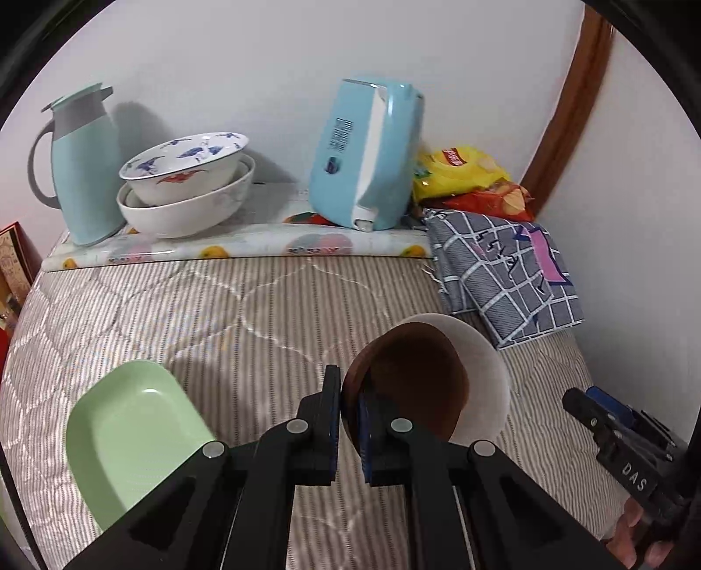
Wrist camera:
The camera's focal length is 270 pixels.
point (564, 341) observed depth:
32.5 cm
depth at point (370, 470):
6.4 cm
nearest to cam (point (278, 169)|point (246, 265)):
point (246, 265)
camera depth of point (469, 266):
27.9 cm
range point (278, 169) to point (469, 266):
34.2 cm
